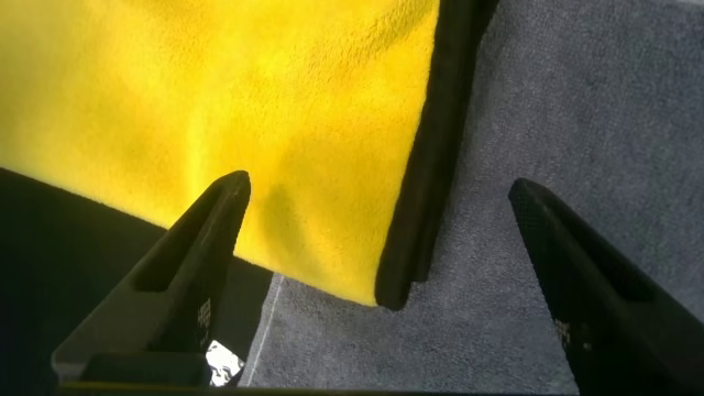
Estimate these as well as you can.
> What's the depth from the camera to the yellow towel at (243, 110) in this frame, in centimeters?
15.3 centimeters.
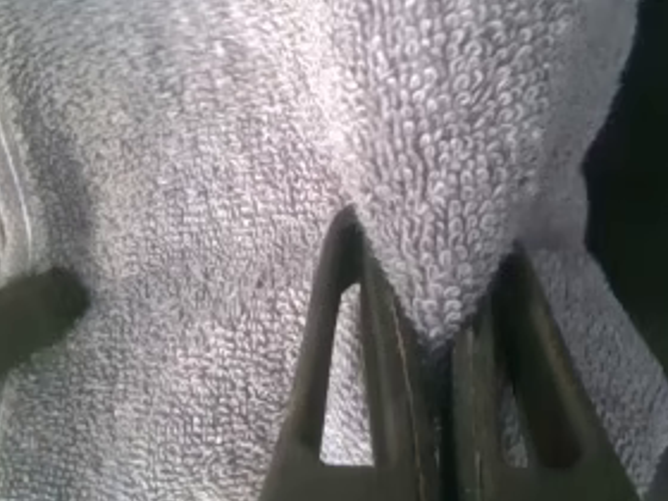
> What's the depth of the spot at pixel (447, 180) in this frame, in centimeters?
11.0 centimeters.
